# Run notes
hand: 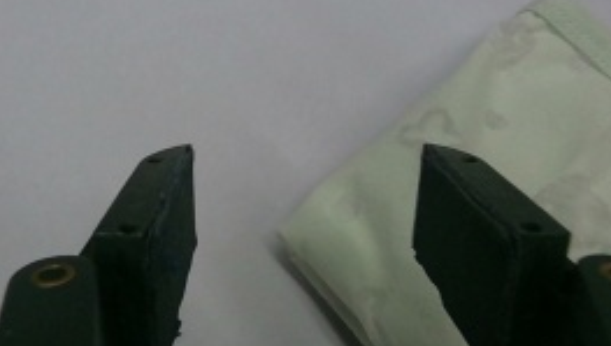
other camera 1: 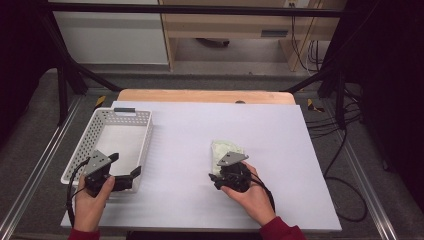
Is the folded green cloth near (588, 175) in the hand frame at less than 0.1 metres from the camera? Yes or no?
No
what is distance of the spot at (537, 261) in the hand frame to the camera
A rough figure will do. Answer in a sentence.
I'd say 0.07 metres.
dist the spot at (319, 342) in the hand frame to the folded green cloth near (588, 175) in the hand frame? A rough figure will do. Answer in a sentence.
The distance is about 0.09 metres.
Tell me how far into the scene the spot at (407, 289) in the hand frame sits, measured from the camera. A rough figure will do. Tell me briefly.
Estimated at 0.13 metres.
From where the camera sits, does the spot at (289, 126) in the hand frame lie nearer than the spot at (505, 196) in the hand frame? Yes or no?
No
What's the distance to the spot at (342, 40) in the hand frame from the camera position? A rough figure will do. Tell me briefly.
Roughly 0.19 metres.
